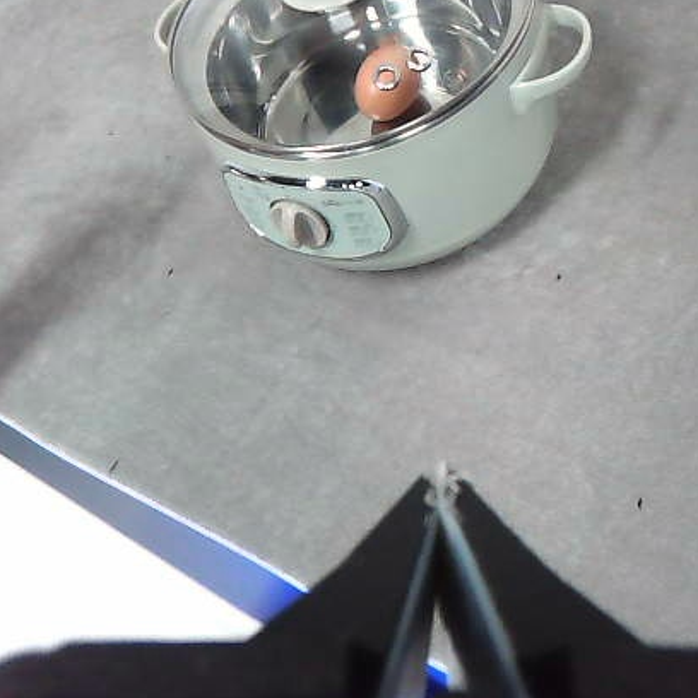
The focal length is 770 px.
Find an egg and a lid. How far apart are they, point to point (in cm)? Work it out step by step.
Egg: at (387, 86), depth ~ 52.3 cm
Lid: at (325, 40), depth ~ 55.6 cm
Offset across the image ~ 6.4 cm
Depth offset = 55.6 - 52.3 = 3.3 cm
Distance = sqrt(offset across the image**2 + depth offset**2) = sqrt(6.4**2 + 3.3**2) = 7.2 cm
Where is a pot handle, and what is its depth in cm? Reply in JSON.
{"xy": [527, 91], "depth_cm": 45.2}
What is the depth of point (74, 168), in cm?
66.7
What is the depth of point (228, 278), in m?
0.58
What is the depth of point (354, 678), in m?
0.06
